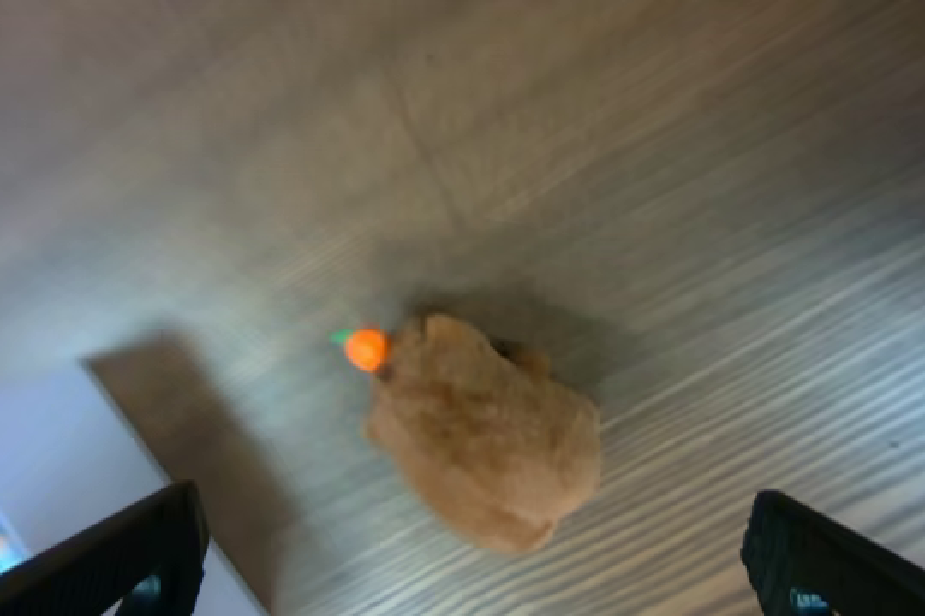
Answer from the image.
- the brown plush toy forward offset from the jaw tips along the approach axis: 0.105 metres
